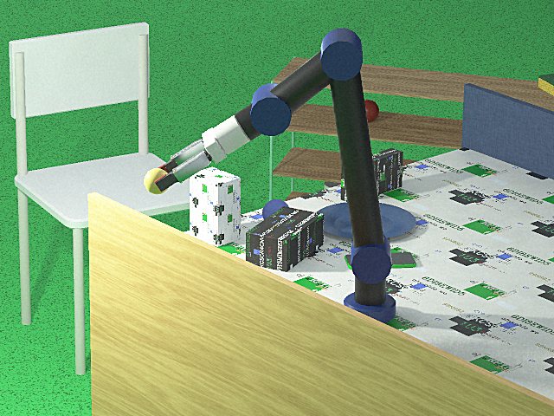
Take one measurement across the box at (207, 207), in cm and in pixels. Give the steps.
Actual size ≈ 11.8 cm
Endpoints: (190, 207), (240, 207)
Apparent size = 240 - 190 = 50 px
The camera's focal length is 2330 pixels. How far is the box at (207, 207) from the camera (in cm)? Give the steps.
Depth = focal length × actual size / apparent size = 2330 × 11.8 / 50 = 549.9 cm
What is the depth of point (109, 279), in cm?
524.4
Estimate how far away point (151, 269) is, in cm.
510.9
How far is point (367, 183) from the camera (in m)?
4.870
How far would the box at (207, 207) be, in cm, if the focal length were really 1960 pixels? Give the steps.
Depth = focal length × actual size / apparent size = 1960 × 11.8 / 50 = 462.6 cm
